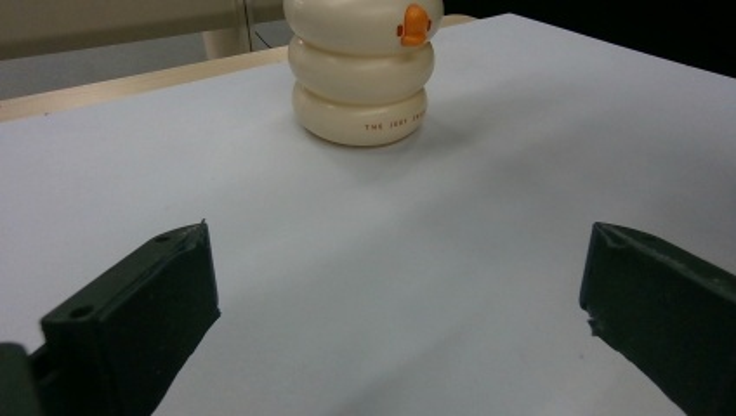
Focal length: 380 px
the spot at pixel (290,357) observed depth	15.7 centimeters
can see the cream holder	yes
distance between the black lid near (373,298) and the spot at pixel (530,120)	no black lid in view
